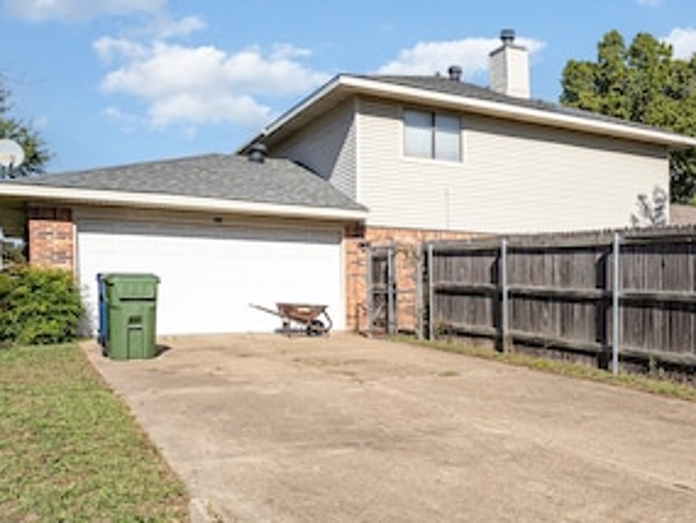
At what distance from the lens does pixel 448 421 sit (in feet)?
23.1

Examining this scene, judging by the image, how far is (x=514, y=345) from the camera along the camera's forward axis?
12.2 metres

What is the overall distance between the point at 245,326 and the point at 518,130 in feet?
28.0

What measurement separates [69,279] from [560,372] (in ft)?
31.3

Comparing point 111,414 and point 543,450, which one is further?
point 111,414

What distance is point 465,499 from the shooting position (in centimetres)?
456

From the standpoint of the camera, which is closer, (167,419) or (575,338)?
(167,419)

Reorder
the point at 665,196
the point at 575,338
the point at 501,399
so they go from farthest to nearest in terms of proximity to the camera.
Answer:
the point at 665,196 → the point at 575,338 → the point at 501,399

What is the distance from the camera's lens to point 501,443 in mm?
6050

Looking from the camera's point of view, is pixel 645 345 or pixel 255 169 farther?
pixel 255 169

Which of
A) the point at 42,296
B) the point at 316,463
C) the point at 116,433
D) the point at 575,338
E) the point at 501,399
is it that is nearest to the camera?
the point at 316,463

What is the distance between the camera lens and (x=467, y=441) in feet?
20.3

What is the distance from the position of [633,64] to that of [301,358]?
2709 centimetres

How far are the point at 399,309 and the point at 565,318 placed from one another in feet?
19.0

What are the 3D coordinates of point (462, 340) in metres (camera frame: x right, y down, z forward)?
(2.16, 1.49, 13.83)

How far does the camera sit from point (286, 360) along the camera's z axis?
478 inches

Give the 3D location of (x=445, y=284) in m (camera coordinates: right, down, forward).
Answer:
(1.90, 0.46, 14.37)

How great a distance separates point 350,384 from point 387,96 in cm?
974

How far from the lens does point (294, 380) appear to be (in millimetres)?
9954

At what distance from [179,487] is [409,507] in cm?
149

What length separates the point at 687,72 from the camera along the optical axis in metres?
32.9

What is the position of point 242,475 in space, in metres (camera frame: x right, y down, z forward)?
(-0.69, 1.47, 5.27)

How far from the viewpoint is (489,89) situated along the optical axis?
72.2 feet
